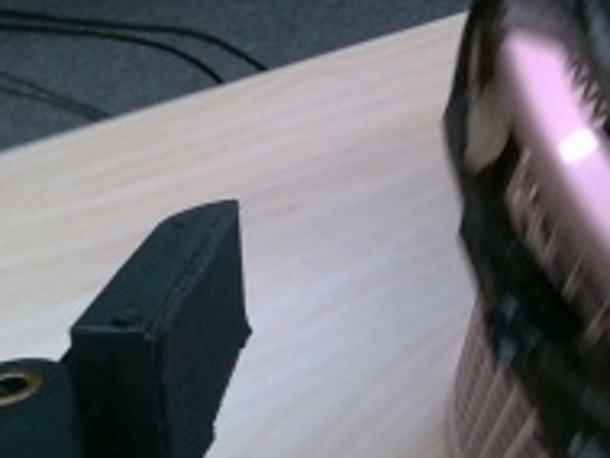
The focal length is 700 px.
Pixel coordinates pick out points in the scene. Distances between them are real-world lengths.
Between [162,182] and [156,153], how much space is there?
24mm

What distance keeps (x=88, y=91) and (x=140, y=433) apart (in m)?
1.38

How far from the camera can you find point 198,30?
1.49 m

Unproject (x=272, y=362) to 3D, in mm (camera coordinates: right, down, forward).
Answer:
(-16, 71, 379)

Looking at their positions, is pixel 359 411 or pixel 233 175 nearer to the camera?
pixel 359 411

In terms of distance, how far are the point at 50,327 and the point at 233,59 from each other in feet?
3.73

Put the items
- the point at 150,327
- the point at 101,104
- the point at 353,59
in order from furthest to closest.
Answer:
the point at 101,104 → the point at 353,59 → the point at 150,327

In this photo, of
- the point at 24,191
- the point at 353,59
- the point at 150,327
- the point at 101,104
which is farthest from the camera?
the point at 101,104

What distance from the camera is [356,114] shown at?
19.25 inches

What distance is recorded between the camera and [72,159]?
1.479ft

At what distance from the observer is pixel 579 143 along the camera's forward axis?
149 millimetres

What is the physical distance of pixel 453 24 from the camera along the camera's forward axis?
0.56 meters

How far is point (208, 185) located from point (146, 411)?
0.38 m

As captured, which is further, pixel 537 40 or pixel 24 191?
pixel 24 191

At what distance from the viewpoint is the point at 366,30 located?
153.7 cm

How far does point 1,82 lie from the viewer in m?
1.37

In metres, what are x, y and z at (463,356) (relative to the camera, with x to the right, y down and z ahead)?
(0.082, 0.066, 0.355)

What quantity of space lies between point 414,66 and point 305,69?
83 mm

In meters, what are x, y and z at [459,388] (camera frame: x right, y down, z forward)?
(0.077, 0.078, 0.339)

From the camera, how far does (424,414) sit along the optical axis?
0.37 meters

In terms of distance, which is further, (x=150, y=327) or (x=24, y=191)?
(x=24, y=191)

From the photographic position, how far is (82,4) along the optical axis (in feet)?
4.96

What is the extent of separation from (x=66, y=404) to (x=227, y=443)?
0.30 meters
